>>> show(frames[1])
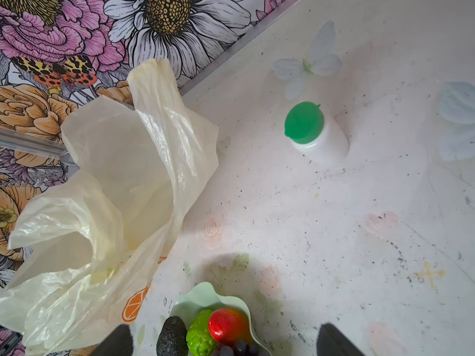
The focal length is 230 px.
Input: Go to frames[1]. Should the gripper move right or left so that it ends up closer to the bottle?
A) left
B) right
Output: B)
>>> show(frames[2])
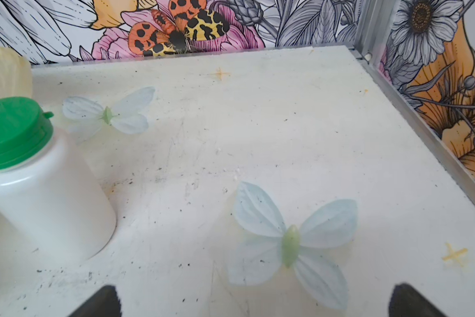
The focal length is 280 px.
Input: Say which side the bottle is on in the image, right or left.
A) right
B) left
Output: B)
